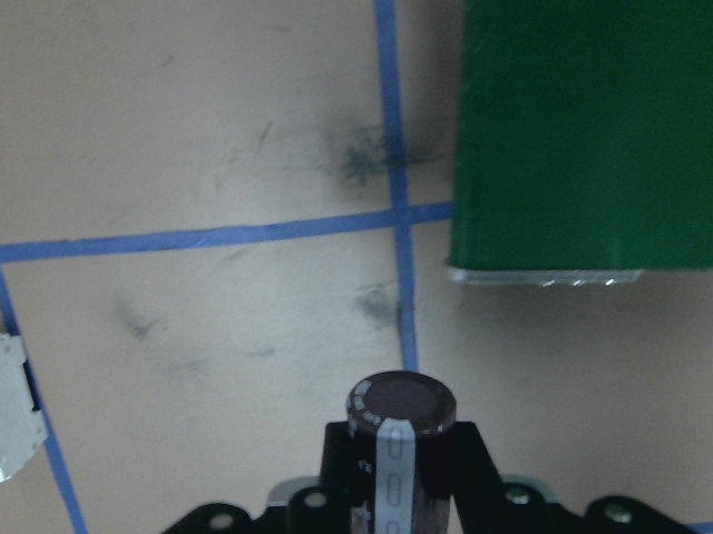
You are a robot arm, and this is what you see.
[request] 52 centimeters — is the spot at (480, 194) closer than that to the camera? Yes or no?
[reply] Yes
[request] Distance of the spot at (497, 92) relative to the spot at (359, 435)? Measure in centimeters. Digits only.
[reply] 14.3
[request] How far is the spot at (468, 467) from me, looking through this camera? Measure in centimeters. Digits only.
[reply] 13.0
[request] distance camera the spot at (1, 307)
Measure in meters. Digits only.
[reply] 0.314
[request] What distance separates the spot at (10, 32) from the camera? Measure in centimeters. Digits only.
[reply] 26.6
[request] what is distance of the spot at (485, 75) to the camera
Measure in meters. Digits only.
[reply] 0.202
